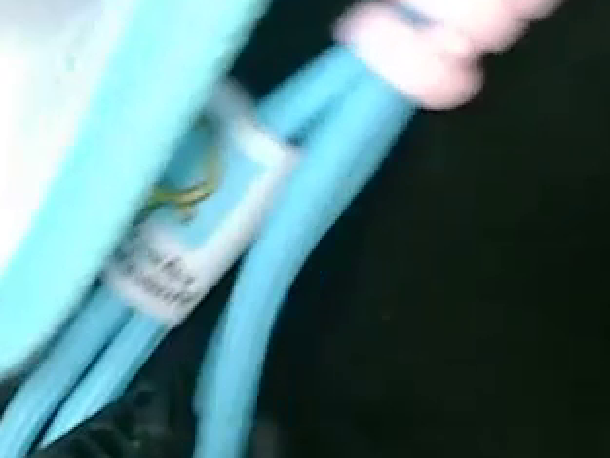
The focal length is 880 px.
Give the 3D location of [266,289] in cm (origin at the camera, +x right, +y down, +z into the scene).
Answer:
(-0.5, 0.8, 11.0)

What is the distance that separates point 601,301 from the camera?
0.391 feet

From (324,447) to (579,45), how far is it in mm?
58

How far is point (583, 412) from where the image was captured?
0.124 meters

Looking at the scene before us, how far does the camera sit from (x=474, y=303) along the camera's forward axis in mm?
120

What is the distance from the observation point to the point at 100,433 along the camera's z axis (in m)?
0.110

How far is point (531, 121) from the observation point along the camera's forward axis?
0.112m

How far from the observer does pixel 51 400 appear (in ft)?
0.404

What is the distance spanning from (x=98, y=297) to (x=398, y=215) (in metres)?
0.042

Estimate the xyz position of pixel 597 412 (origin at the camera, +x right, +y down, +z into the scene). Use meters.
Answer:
(0.040, 0.025, 0.124)

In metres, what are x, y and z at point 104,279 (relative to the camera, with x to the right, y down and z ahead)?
(-0.027, 0.007, 0.117)

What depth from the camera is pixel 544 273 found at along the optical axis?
118 millimetres

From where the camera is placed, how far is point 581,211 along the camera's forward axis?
115 mm

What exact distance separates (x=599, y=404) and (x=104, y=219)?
0.072 meters

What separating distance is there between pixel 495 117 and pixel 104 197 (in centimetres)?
4.9

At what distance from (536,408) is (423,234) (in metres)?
0.030

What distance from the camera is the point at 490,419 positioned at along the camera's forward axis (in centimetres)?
12.5

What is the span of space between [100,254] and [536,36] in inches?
2.33
